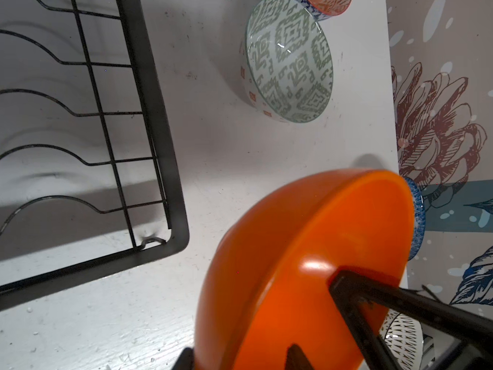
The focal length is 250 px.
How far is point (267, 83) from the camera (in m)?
0.300
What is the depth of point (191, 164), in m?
0.258
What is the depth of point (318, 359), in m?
0.162
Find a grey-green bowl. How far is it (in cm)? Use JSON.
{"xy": [290, 61], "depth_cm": 30.4}
